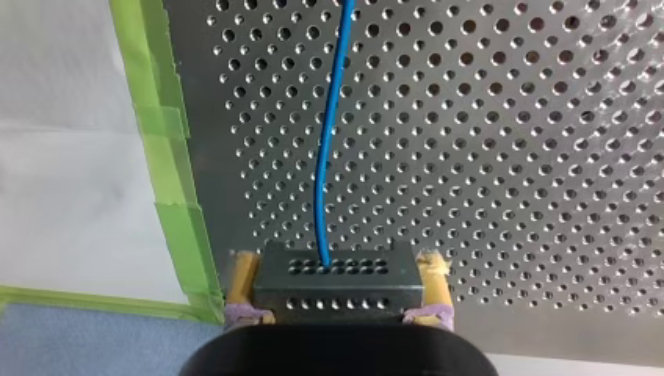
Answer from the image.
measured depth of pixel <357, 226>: 0.398 m.
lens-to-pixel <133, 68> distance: 0.351 m.
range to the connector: 0.109 m.
